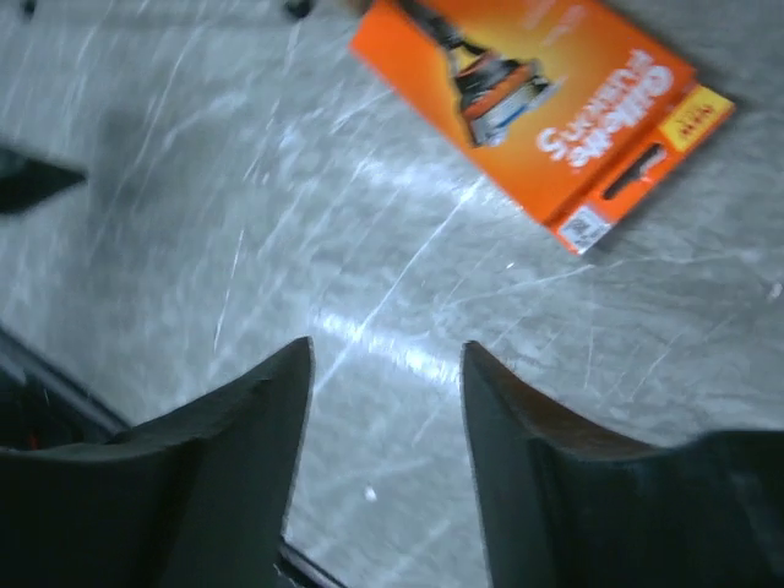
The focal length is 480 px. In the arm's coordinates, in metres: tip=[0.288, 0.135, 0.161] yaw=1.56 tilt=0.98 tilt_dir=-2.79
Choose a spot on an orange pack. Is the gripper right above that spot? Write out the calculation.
Orange pack: pixel (556, 94)
Going straight down, the gripper lands at: (516, 327)
Offset right in the picture ≈ 0.028 m
Offset up in the picture ≈ 0.123 m
Picture right, in the arm's axes = (cos(yaw), sin(yaw)) = (cos(1.56), sin(1.56)) = (0.011, 1.000)
Picture up, in the arm's axes = (-sin(yaw), cos(yaw)) = (-1.000, 0.011)
Move = offset right · picture right + offset up · picture up = 0.028 · (0.011, 1.000) + 0.123 · (-1.000, 0.011) = (-0.123, 0.029) m
New position = tip + move = (0.288, 0.135) + (-0.123, 0.029) = (0.165, 0.164) m
Distance to move = √((-0.123)² + 0.029²) = 0.126 m
Lined up (within 0.02 m)? 0.126 ≥ 0.02, so no
